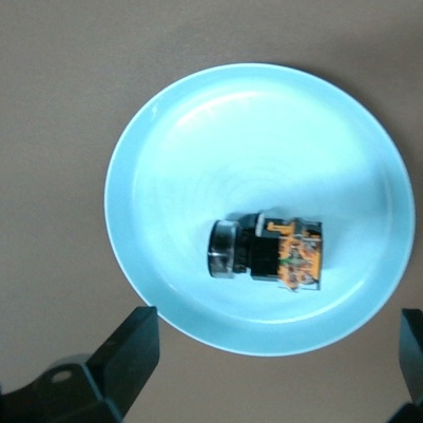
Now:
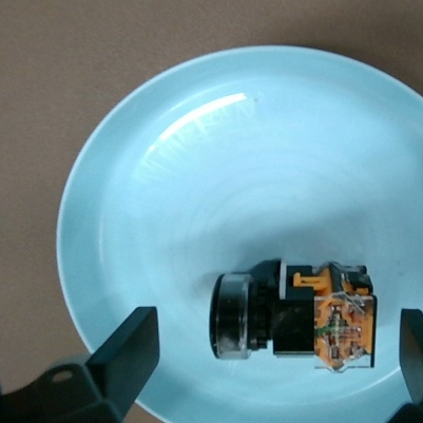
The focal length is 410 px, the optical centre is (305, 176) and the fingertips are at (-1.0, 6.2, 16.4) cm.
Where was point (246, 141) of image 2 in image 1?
[240, 127]
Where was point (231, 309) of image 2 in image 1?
[223, 243]
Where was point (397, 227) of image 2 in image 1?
[345, 194]
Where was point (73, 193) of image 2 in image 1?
[117, 158]
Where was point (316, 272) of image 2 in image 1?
[286, 223]
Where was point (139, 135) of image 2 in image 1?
[164, 121]
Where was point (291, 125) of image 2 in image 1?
[273, 117]
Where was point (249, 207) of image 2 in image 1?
[240, 173]
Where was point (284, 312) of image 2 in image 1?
[258, 246]
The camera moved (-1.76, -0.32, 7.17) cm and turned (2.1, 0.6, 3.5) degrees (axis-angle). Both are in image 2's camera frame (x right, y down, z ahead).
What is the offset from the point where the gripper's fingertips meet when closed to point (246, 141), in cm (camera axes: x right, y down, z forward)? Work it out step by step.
Same point in image 1: (240, 127)
Lens distortion: small, but the shift is too small to rely on once the turn is undone
Depth by eye ≈ 17.2 cm
Right of the camera = (x − centre x) × depth / focal length = (246 − 305) × 17.2 / 410 = -2.5 cm
Down from the camera = (y − centre y) × depth / focal length = (141 − 176) × 17.2 / 410 = -1.5 cm
From the fingertips = (right, down, depth) − fingertips = (-2.5, -1.5, 17.2) − (-1.0, 6.2, 16.4) = (-1.5, -7.7, 0.8) cm
Between the fingers? no
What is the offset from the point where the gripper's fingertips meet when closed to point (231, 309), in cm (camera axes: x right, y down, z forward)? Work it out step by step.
Same point in image 1: (223, 243)
Lens distortion: small
Corrected for the turn = (223, 243) rotated by (-2.1, -0.6, -3.5) degrees = (223, 264)
Disparity in y = 264 − 309 = -45 px
Pixels from centre = 264 − 176 = 88 px
Depth = (focal length × move down − pixels from centre × move ahead) / disparity = (410 × (-0.32) − 88 × 7.17) / (-45) = (-131.2 − 630.96) / (-45) = -762.16 / (-45) = 16.9 cm
Right of the camera = (x − centre x) × depth / focal length = (231 − 305) × 16.9 / 410 = -3.1 cm
Down from the camera = (y − centre y) × depth / focal length = (309 − 176) × 16.9 / 410 = 5.5 cm
From the fingertips = (right, down, depth) − fingertips = (-3.1, 5.5, 16.9) − (-1.0, 6.2, 16.4) = (-2.1, -0.7, 0.5) cm
Between the fingers? maybe
